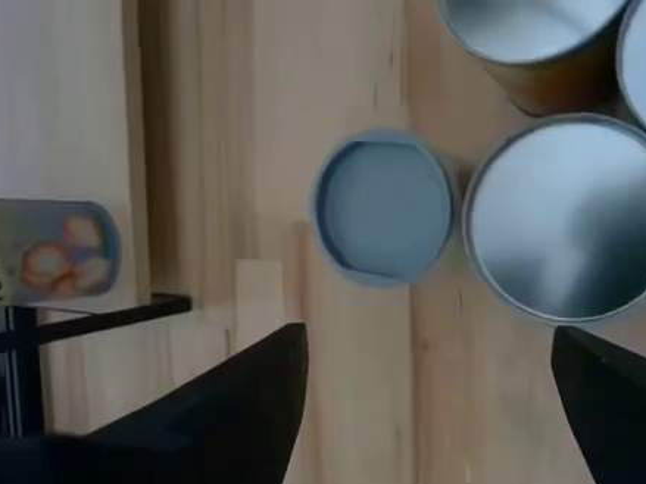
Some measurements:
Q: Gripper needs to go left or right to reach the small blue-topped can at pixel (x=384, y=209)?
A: Left.
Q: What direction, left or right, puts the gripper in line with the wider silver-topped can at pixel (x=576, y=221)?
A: Right.
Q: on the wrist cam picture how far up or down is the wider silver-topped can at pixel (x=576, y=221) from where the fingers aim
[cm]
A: Up 1.7 cm.
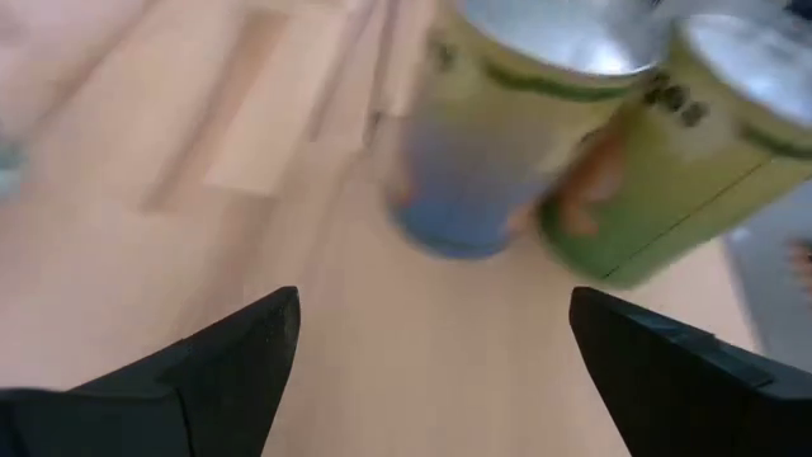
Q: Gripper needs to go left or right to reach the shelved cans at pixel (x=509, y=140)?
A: Right.
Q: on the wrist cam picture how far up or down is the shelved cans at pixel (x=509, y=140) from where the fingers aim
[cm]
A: Up 3.8 cm.
